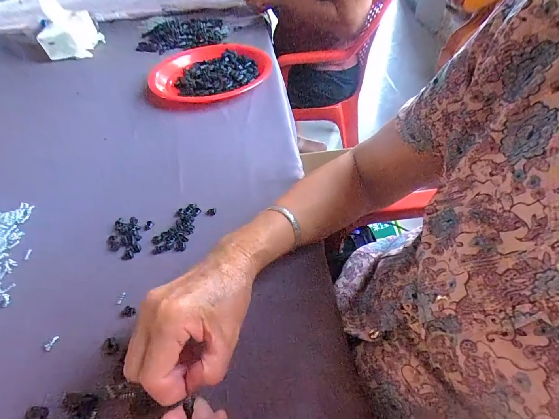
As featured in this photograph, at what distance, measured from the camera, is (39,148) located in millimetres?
643

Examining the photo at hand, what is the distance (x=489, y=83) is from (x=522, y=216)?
9.6cm

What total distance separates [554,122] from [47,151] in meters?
0.812

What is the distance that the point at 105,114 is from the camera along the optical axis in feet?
1.939

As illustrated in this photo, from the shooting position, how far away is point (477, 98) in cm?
22.3

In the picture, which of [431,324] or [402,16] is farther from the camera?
[402,16]

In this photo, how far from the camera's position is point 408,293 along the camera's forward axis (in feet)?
0.812

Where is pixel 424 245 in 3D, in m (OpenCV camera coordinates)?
(0.121, 0.030, 0.248)

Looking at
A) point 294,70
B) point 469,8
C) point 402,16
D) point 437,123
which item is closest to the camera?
point 437,123

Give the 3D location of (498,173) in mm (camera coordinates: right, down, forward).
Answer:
(156, -26, 213)

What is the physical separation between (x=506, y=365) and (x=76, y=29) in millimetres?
1136

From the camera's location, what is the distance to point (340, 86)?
900mm

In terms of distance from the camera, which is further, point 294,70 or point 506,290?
point 294,70

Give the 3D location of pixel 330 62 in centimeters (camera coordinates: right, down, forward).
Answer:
(14.0, -40.5, 82.0)

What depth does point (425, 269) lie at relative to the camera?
23.7cm

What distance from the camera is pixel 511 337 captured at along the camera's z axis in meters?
0.178

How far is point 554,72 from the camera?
0.590 ft

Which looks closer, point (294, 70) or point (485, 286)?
point (485, 286)

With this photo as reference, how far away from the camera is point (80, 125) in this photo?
0.611 meters

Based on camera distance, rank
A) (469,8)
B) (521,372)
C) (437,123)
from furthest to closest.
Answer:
1. (469,8)
2. (437,123)
3. (521,372)

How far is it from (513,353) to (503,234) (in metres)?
0.075

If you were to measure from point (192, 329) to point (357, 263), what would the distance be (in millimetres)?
256
